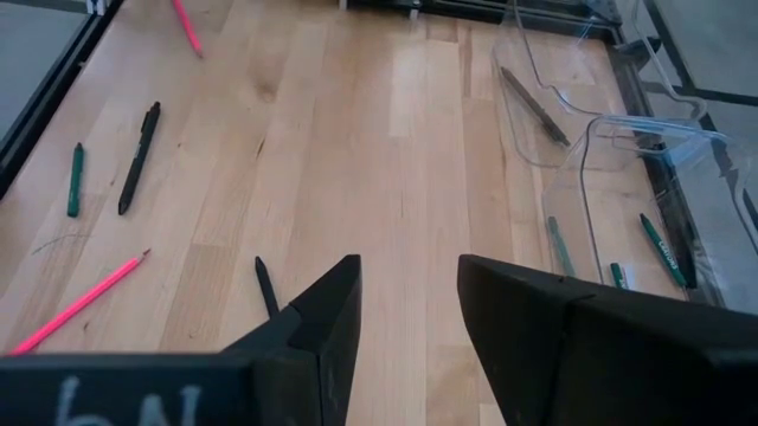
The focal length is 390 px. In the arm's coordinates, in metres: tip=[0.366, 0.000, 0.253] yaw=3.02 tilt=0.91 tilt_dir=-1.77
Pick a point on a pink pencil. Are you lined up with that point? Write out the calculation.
Pink pencil: pixel (43, 333)
Going straight down, the gripper lands at: (361, 389)
Gap right in the picture: about -0.269 m
Gap up in the picture: about 0.036 m
Picture right, in the arm's axes = (cos(yaw), sin(yaw)) = (cos(3.02), sin(3.02)) = (-0.993, 0.121)
Picture up, in the arm's axes = (-sin(yaw), cos(yaw)) = (-0.121, -0.993)
Move = gap right * picture right + gap up * picture up = -0.269 * (-0.993, 0.121) + 0.036 * (-0.121, -0.993) = (0.263, -0.068) m
Target = tip + move = (0.366, 0.000) + (0.263, -0.068) = (0.629, -0.068) m
Distance to move = sqrt(0.263^2 + (-0.068)^2) = 0.272 m
Lined up (within 0.02 m)? 0.272 >= 0.02, so no
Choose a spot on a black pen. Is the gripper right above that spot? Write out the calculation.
Black pen: pixel (151, 116)
Going straight down, the gripper lands at: (361, 389)
Gap right in the picture: about -0.250 m
Gap up in the picture: about 0.276 m
Picture right, in the arm's axes = (cos(yaw), sin(yaw)) = (cos(3.02), sin(3.02)) = (-0.993, 0.121)
Picture up, in the arm's axes = (-sin(yaw), cos(yaw)) = (-0.121, -0.993)
Move = gap right * picture right + gap up * picture up = -0.250 * (-0.993, 0.121) + 0.276 * (-0.121, -0.993) = (0.215, -0.304) m
Target = tip + move = (0.366, 0.000) + (0.215, -0.304) = (0.581, -0.304) m
Distance to move = sqrt(0.215^2 + (-0.304)^2) = 0.372 m
Lined up (within 0.02 m)? 0.372 >= 0.02, so no
